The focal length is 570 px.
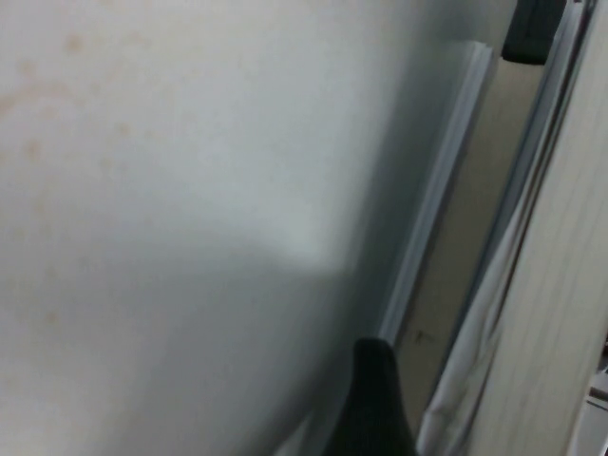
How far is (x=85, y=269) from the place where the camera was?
6.7 centimetres

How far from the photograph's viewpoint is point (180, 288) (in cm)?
8.4

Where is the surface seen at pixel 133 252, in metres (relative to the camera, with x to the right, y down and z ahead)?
(-0.021, 0.002, 0.073)

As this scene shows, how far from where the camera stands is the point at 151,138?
0.231 ft

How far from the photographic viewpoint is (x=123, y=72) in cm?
6.4

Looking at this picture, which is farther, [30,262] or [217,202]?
[217,202]

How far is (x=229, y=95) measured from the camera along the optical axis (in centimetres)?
8.1

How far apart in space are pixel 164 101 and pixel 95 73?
1.1cm

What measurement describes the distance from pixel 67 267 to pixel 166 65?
0.03m

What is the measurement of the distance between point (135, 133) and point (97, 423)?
0.127ft

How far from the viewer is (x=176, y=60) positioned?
70mm

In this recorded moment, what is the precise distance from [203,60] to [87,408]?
4.8 centimetres

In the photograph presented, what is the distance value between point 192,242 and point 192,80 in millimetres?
23

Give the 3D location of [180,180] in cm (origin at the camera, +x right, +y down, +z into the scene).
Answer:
(-1.6, -0.7, 7.7)

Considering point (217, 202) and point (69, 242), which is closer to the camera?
point (69, 242)

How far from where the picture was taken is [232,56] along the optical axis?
0.08 meters

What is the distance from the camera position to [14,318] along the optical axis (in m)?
0.06

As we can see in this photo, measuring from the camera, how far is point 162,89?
0.07m

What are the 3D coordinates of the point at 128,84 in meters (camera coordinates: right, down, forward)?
(-0.019, -0.017, 0.065)
